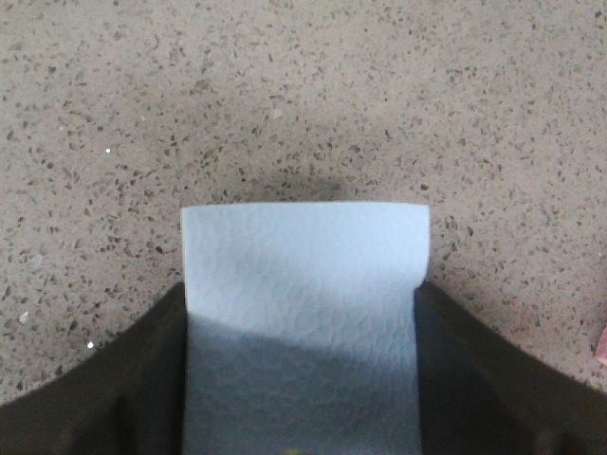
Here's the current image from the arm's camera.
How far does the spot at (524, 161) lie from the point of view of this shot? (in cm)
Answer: About 19.0 cm.
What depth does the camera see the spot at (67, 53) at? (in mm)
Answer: About 168 mm.
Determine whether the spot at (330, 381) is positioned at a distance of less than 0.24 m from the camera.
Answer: Yep.
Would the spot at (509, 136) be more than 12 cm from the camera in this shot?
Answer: Yep.
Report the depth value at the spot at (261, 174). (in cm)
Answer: About 17.1 cm.
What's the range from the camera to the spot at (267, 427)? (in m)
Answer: About 0.097 m.
